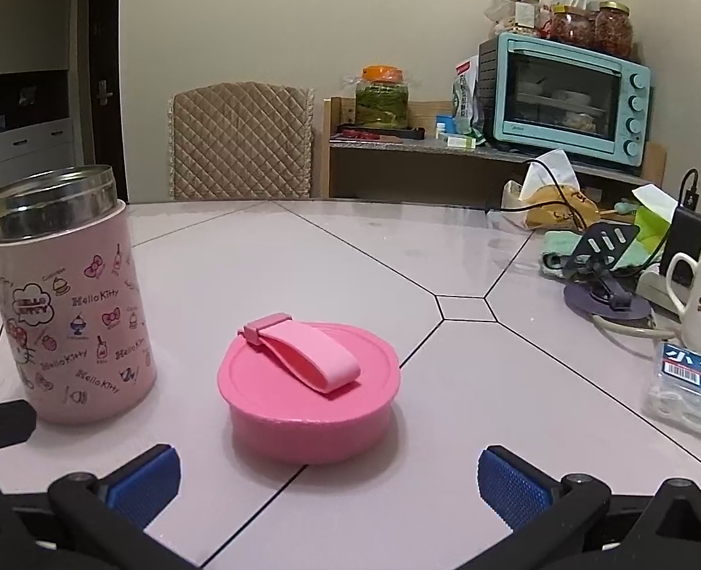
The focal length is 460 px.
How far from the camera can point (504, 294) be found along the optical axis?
406 mm

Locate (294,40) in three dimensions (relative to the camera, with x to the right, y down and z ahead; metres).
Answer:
(-0.159, -0.757, 1.288)

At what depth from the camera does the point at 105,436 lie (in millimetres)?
218

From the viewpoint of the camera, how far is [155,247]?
500 mm

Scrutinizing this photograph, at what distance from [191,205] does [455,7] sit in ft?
3.502

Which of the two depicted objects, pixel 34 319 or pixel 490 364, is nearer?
pixel 34 319

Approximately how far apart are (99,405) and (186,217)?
1.411 feet

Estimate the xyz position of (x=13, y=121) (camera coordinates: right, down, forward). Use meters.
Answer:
(-2.136, -1.143, 2.307)

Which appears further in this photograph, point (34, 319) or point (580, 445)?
point (580, 445)

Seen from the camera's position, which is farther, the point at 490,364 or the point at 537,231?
the point at 537,231

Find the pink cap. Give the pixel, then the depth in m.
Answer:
(309,398), 0.206 m

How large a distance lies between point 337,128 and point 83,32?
2.611 m

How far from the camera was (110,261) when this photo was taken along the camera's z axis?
0.697 ft

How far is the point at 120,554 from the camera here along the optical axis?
5.6cm

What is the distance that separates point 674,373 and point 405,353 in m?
0.182

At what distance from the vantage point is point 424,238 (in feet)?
1.801

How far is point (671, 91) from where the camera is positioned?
2.996 feet

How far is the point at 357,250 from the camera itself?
50.1 cm
